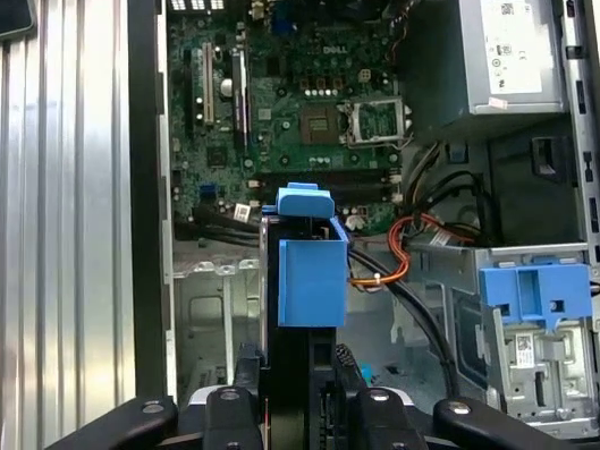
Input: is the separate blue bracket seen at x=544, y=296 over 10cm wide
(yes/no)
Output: no
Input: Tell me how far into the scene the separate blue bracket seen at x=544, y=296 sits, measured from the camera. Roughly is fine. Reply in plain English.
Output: The separate blue bracket seen at x=544, y=296 lies at roughly 32cm from the camera.
